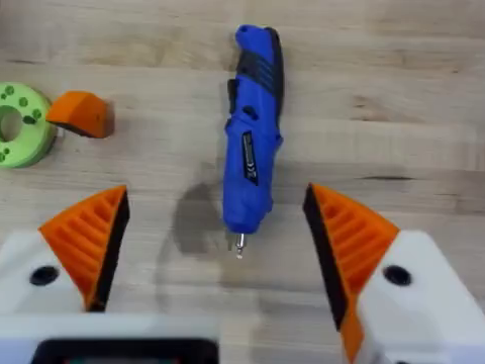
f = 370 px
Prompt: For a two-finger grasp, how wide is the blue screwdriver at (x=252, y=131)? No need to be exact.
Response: The blue screwdriver at (x=252, y=131): about 0.05 metres.

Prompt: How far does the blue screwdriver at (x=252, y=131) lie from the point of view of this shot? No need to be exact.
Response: Its depth is about 0.35 metres.

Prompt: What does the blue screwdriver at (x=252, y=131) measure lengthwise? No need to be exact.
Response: It measures roughly 0.20 metres.

